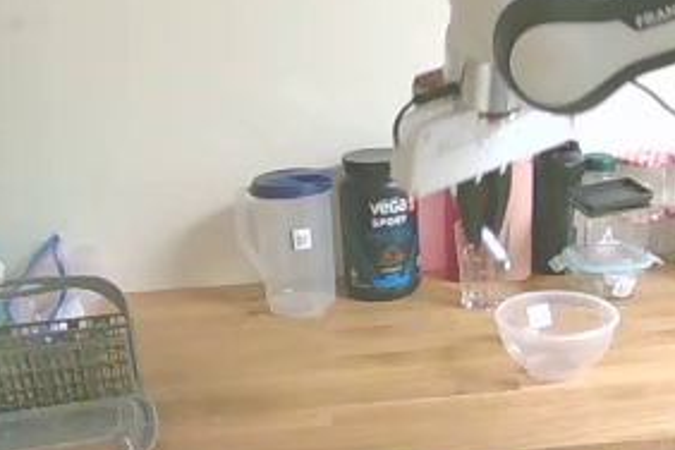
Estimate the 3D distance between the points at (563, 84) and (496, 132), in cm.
19.6
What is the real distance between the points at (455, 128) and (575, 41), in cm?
19.7
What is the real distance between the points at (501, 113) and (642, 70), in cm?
20.2
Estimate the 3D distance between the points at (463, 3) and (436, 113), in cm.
10.0
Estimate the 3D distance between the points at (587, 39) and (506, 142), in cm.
23.5
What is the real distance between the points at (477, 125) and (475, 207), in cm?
9.9
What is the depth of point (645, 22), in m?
0.667
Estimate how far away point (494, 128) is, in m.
0.904
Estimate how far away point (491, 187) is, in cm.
96.1
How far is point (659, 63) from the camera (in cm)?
68.4
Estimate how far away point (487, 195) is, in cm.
96.1
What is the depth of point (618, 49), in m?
0.686
